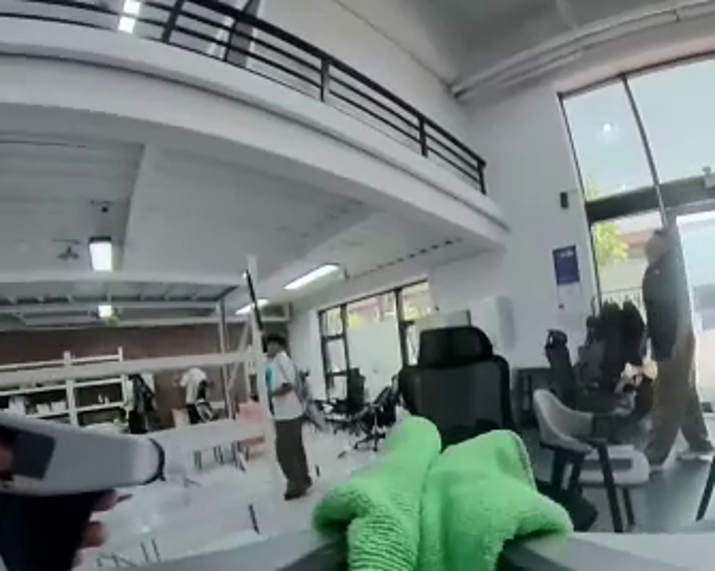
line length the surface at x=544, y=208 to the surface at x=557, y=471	3.54m
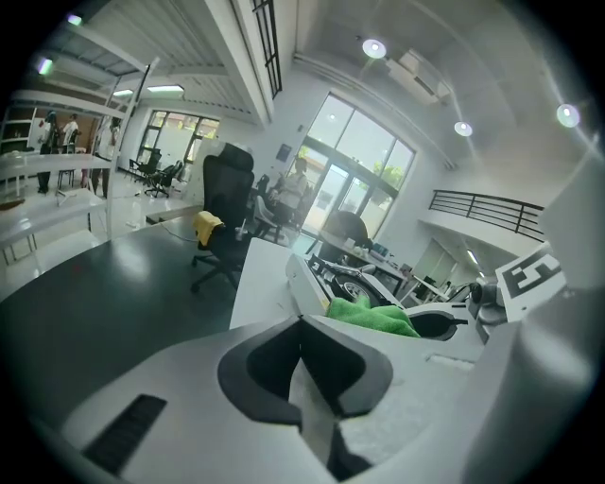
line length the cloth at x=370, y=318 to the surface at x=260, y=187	3.16m
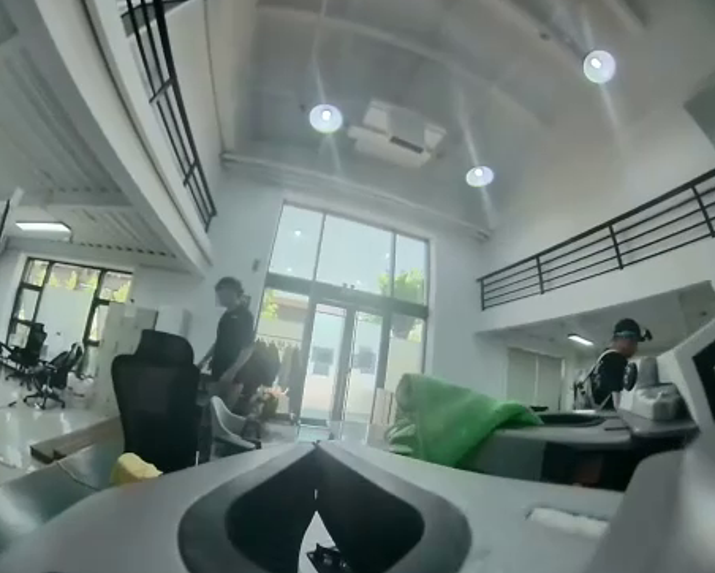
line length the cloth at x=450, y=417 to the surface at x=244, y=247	4.48m
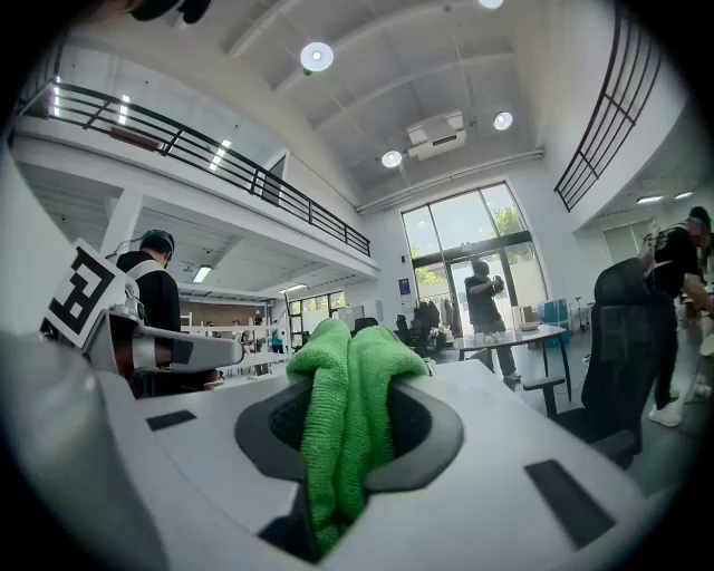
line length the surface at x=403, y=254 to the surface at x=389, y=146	3.11m
